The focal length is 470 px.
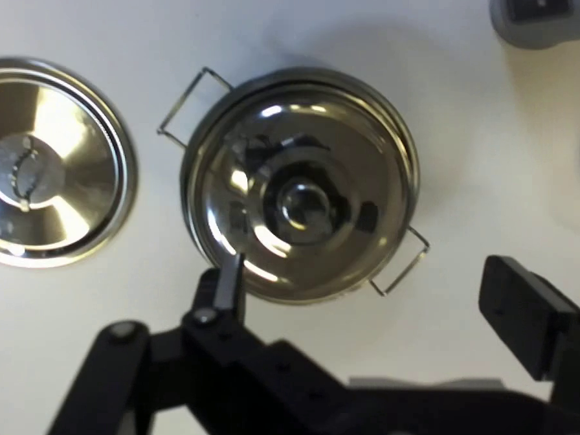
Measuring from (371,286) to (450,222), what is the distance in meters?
0.055

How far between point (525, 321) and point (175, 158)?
0.165 m

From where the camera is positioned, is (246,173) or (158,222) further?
(158,222)

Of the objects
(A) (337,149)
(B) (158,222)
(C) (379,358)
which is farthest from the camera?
(C) (379,358)

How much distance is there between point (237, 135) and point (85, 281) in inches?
4.95

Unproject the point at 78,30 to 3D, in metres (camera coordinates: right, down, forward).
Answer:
(-0.094, -0.083, 0.208)

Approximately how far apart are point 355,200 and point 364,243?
0.021 m

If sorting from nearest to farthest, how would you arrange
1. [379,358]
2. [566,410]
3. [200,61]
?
1. [566,410]
2. [200,61]
3. [379,358]

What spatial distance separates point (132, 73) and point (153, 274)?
10.3cm

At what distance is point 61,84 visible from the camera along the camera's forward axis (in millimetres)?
213

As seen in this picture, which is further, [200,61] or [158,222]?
[158,222]

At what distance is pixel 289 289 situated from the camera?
0.214m

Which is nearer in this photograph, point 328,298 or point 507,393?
point 507,393

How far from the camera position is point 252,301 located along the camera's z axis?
26.3 centimetres

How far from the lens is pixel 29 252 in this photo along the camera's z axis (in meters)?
0.237

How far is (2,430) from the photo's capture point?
0.917 ft

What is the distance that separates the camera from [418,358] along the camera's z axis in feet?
0.943

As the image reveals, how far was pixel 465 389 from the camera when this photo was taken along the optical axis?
0.098 metres

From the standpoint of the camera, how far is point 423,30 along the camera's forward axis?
0.223 meters

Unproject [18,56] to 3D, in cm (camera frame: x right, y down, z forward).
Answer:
(-12.1, -7.2, 20.8)

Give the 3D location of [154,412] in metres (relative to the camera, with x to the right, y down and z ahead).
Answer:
(-0.034, 0.048, 0.116)

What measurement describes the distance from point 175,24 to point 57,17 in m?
0.051

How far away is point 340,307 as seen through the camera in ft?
0.884
